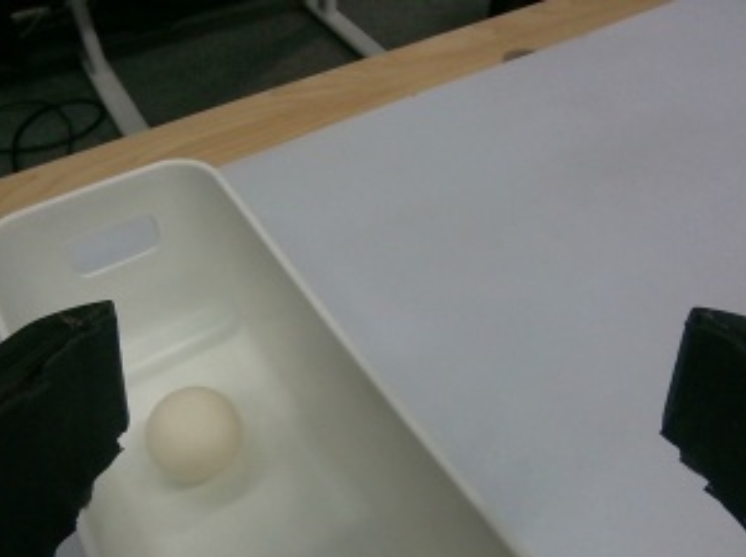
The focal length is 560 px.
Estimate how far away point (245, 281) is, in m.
0.26
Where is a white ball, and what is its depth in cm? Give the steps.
Location: (194, 426)
Opposite edges: (159, 467), (226, 400)
Size in pixels = √((226 - 159)² + (467 - 400)²) = 95 px
Real size ≈ 3.8 cm
Depth = focal length · real size / size in pixels = 560 · 3.8 / 95 = 22.4 cm
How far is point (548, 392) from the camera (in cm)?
28.1
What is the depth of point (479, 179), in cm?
38.3
